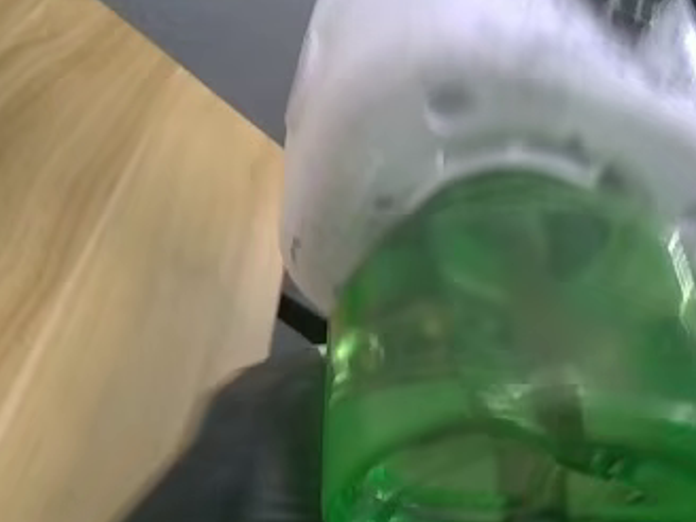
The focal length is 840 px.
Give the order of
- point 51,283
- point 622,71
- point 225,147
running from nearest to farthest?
point 622,71 < point 51,283 < point 225,147

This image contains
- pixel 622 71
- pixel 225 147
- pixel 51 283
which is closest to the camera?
pixel 622 71

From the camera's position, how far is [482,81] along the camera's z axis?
0.285 ft

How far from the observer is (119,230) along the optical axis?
43.4 cm

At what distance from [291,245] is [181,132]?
1.444ft

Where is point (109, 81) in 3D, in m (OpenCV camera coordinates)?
(-0.136, -0.103, 0.510)

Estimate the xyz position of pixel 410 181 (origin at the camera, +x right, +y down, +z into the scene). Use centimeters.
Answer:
(0.7, -0.9, 9.4)

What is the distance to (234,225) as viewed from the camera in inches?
20.00

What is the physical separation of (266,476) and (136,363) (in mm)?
323

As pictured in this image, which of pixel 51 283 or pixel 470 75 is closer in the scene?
pixel 470 75

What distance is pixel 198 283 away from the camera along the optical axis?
17.76 inches

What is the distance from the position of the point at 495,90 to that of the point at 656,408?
0.120 feet

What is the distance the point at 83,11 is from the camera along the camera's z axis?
0.540 meters

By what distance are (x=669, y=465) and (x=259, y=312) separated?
40.4 cm

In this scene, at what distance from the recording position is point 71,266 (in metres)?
0.397

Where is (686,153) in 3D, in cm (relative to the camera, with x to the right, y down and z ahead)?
(3.8, -1.2, 9.0)

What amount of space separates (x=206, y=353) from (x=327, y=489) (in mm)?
350

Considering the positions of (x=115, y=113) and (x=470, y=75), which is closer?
(x=470, y=75)

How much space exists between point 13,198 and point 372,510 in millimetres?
354

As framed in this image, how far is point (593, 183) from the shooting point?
91 millimetres

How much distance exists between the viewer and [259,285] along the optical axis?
1.602 ft

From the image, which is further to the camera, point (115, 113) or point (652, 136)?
point (115, 113)

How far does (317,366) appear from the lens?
0.093 meters
